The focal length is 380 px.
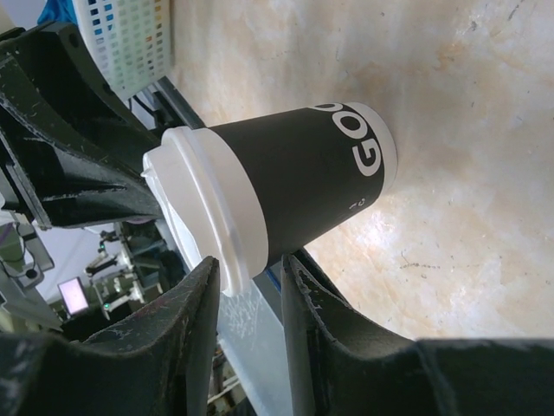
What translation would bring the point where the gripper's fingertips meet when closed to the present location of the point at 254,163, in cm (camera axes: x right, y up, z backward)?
(0.1, 4.1, -1.4)

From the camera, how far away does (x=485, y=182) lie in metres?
0.170

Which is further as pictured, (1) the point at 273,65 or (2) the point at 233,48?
(2) the point at 233,48

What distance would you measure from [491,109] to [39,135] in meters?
0.207

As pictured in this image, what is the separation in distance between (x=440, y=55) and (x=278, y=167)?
0.282 feet

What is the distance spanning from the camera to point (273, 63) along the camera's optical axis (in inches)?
11.02

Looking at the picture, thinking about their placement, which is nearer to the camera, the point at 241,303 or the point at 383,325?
the point at 383,325

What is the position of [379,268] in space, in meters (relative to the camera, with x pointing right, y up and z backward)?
(0.070, -0.041, -0.260)

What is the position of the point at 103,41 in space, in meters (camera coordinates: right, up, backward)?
(-0.171, 0.164, -0.359)

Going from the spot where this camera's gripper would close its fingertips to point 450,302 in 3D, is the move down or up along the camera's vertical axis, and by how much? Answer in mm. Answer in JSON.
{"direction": "down", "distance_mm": 32}

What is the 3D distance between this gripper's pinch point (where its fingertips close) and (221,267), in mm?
14

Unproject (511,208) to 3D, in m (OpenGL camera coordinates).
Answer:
(0.100, 0.000, -0.164)

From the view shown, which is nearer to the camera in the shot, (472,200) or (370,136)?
(472,200)

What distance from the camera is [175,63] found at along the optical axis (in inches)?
18.47

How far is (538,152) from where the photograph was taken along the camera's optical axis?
0.147 metres

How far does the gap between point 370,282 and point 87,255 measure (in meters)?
3.594

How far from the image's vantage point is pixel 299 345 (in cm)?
9.3

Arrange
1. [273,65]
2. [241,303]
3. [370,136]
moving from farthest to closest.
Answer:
[241,303]
[273,65]
[370,136]

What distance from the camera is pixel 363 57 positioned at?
20.4 centimetres

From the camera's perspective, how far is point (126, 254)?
2.970 metres

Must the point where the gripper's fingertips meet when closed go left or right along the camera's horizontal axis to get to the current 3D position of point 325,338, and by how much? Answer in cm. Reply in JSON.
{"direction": "right", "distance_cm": 2.0}

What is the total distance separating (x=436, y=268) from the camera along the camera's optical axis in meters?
0.214

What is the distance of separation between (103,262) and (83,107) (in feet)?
10.140

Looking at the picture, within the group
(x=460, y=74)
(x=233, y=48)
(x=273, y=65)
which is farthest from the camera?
(x=233, y=48)

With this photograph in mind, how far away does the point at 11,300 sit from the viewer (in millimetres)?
715

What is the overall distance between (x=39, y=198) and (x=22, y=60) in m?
0.075

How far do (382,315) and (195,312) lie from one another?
0.216m
